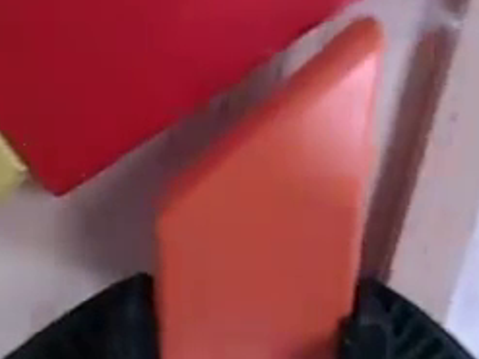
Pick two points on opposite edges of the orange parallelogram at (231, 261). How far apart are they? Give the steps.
Real size ≈ 2.7 cm
Edges: (157, 250), (356, 282)
Apparent size = √((356 − 157)² + (282 − 250)²) = 202 px
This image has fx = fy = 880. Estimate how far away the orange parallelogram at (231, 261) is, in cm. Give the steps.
Depth = focal length × real size ÷ apparent size = 880 × 2.7 ÷ 202 = 11.8 cm
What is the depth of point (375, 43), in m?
0.109
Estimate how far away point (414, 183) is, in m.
0.135
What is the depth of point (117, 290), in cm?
12.4
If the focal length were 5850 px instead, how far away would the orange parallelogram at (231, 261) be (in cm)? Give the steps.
Depth = focal length × real size ÷ apparent size = 5850 × 2.7 ÷ 202 = 78.2 cm
